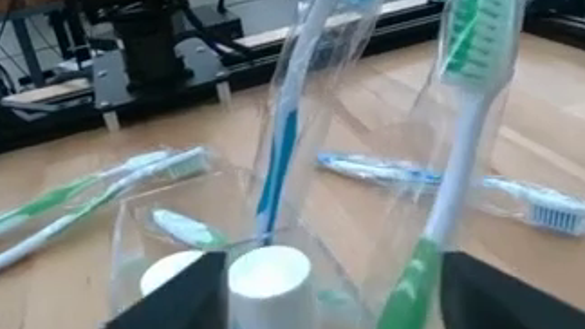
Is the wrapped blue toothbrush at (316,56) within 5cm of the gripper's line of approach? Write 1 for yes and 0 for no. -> 1
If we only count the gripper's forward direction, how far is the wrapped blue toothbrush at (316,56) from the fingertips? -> Roughly 86mm.
